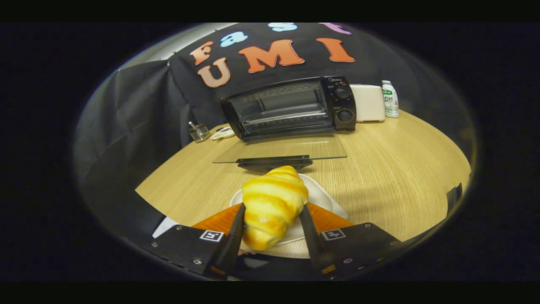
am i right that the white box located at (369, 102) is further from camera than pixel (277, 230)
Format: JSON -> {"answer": true}
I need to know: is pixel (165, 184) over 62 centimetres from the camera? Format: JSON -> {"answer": false}
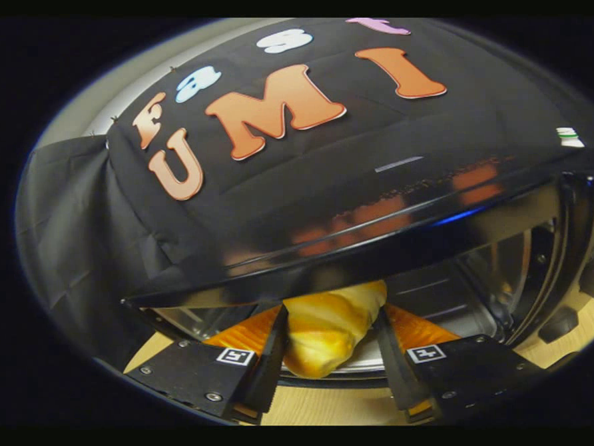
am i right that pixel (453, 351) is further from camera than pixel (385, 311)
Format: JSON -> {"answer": false}
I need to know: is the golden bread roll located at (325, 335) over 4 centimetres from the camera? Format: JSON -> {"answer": true}
